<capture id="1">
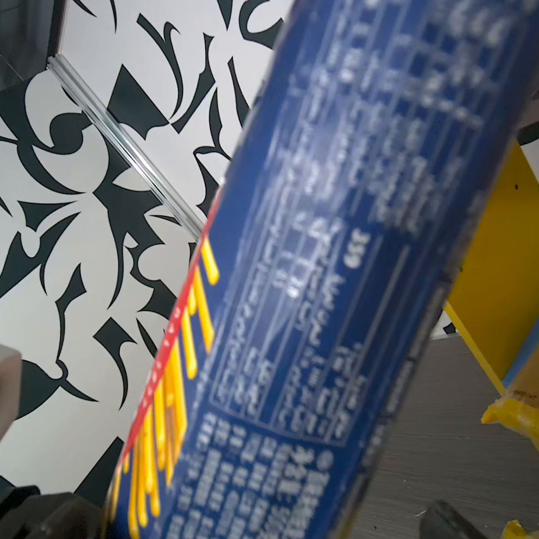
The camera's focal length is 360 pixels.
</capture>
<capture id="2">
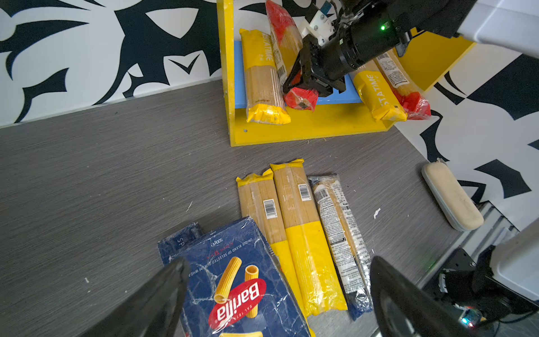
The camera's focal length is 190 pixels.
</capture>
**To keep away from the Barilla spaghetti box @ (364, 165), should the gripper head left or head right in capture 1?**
left

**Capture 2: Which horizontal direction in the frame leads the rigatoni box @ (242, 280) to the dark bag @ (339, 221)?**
right

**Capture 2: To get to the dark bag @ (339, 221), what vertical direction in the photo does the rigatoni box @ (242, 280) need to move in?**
up

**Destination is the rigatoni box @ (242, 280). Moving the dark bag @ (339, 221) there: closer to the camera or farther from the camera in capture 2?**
closer

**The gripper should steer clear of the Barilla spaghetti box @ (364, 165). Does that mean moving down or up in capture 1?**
down

